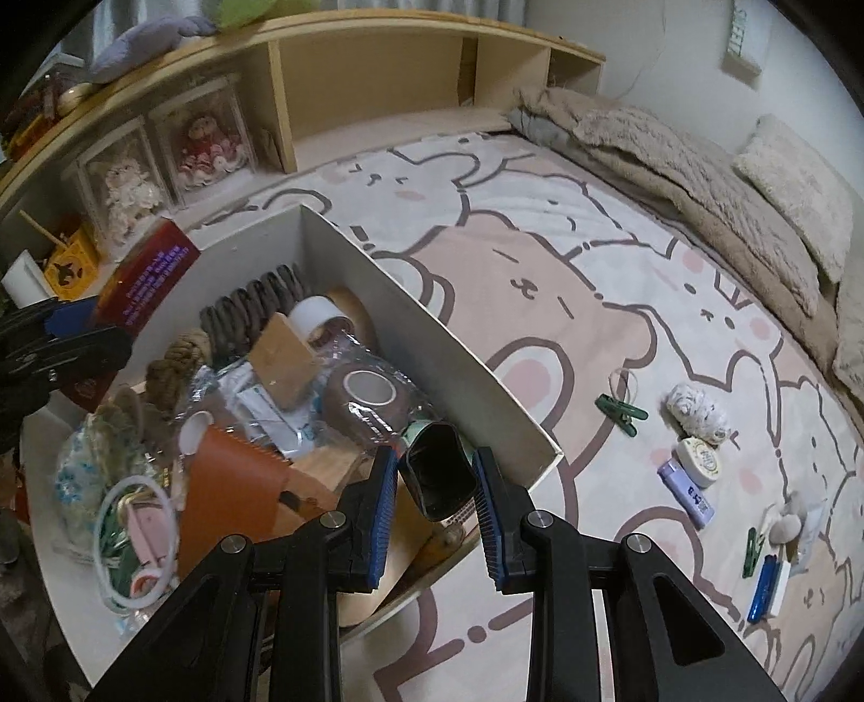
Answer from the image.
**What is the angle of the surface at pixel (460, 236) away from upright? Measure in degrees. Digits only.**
90

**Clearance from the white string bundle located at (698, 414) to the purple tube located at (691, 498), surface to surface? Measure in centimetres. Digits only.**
3.8

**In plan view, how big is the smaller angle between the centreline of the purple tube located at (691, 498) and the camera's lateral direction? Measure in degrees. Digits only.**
57

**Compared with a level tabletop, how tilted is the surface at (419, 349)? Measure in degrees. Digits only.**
80

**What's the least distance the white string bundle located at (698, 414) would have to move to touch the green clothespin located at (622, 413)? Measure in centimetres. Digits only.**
4.4

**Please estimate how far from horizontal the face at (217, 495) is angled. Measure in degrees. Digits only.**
28

